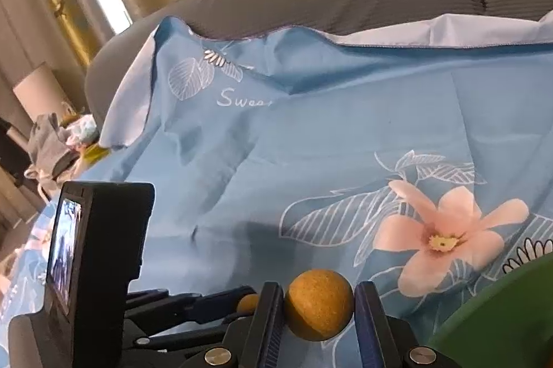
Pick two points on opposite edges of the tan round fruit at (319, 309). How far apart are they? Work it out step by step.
Real size: about 2.5 cm
Endpoints: (319, 269), (319, 340)
Size in the image = 340 - 269 = 71 px
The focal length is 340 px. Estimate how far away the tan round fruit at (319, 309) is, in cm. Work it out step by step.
Depth = focal length * real size / size in the image = 340 * 2.5 / 71 = 12.0 cm
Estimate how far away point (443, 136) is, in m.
0.303
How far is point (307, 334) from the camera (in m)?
0.114
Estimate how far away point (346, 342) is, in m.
0.190
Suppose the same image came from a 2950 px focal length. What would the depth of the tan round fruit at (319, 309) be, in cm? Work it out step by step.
Depth = focal length * real size / size in the image = 2950 * 2.5 / 71 = 103.9 cm
